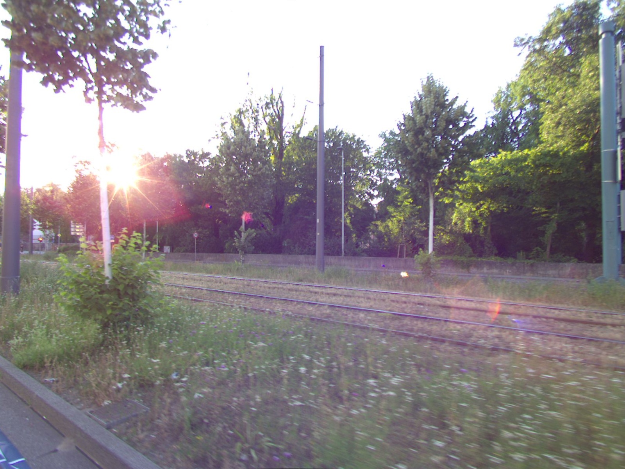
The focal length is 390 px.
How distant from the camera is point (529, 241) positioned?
26.1 m

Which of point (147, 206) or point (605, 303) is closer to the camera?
point (605, 303)

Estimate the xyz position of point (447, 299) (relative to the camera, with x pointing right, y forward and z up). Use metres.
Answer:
(3.23, 9.57, -1.51)

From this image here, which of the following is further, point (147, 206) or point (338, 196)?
point (338, 196)

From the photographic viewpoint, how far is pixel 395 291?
11.3 m

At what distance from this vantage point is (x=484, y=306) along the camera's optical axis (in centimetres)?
843

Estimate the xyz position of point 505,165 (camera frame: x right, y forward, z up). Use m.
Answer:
(12.22, 25.37, 4.29)

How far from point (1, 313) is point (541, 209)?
2720 centimetres

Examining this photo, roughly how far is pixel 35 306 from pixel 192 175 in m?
34.0

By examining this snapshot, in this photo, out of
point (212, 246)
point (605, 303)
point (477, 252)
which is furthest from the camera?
point (212, 246)

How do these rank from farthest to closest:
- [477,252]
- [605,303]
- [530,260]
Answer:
[477,252]
[530,260]
[605,303]

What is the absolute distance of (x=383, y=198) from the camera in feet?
192

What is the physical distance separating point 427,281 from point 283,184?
22730 mm

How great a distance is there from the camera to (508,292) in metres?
10.1

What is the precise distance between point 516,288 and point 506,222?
17.2 meters

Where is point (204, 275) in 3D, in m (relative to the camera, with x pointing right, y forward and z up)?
(-4.67, 16.67, -1.73)

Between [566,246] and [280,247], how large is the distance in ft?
72.8

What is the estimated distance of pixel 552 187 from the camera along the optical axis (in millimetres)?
21990

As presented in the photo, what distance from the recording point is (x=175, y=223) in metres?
43.9

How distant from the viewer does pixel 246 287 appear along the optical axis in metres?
12.0

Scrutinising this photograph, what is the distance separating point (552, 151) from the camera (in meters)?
22.0

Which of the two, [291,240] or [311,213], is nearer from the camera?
[311,213]

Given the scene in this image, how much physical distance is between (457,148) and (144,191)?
2020 cm
